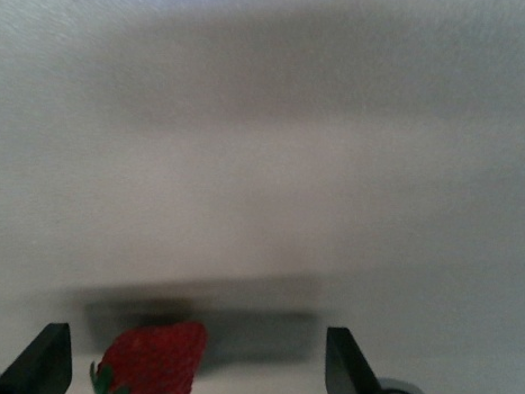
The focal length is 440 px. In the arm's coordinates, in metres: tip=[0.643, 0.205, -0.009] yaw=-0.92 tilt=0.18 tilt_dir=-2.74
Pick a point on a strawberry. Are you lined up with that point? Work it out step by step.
Strawberry: at (142, 379)
Going straight down, the gripper lands at: (202, 334)
Offset right in the picture ≈ -0.015 m
Offset up in the picture ≈ 0.007 m (measured parallel to the ground, though from here the point appears below the landing spot)
Picture right, in the arm's axes = (cos(yaw), sin(yaw)) = (cos(-0.92), sin(-0.92)) = (0.606, -0.796)
Picture up, in the arm's axes = (-sin(yaw), cos(yaw)) = (0.796, 0.606)
Move = offset right × picture right + offset up × picture up = -0.015 × (0.606, -0.796) + 0.007 × (0.796, 0.606) = (-0.004, 0.016) m
Goal = tip + move = (0.643, 0.205) + (-0.004, 0.016) = (0.639, 0.221) m
Length of the move = √((-0.004)² + 0.016²) = 0.016 m
Lined up (within 0.02 m)? 0.016 < 0.02, so yes
